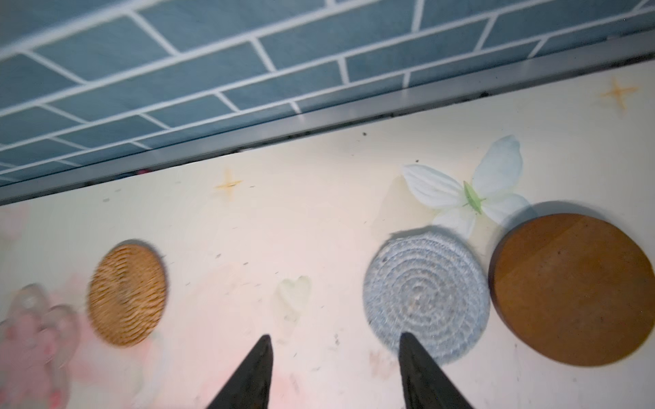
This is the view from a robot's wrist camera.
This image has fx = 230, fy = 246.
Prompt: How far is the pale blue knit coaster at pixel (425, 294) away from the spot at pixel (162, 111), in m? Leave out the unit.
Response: 0.319

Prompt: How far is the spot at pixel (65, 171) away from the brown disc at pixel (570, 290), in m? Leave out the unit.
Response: 0.616

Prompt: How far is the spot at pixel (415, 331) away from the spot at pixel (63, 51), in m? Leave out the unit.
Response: 0.345

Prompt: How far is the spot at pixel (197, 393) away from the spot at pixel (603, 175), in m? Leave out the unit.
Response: 0.429

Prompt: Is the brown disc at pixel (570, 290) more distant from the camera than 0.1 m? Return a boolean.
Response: True

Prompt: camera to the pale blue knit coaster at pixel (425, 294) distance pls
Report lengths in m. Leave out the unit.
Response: 0.207

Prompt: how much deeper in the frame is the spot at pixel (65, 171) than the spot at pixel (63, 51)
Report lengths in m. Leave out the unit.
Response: 0.169

